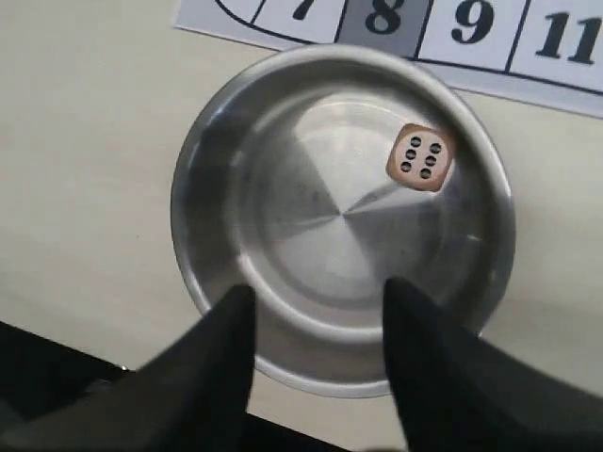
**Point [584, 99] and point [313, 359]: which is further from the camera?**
Point [313, 359] is deeper.

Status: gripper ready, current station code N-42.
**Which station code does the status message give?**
N-42.

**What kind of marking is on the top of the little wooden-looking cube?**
It has black dots arranged in two rows of three.

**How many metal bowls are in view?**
Just one.

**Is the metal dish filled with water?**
No, there's no water to be seen in it.

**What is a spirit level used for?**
It shows whether a surface is truly horizontal or vertical.

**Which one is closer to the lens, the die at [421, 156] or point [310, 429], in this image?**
The die at [421, 156], by the look of it.

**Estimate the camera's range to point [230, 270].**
29.0 centimeters.

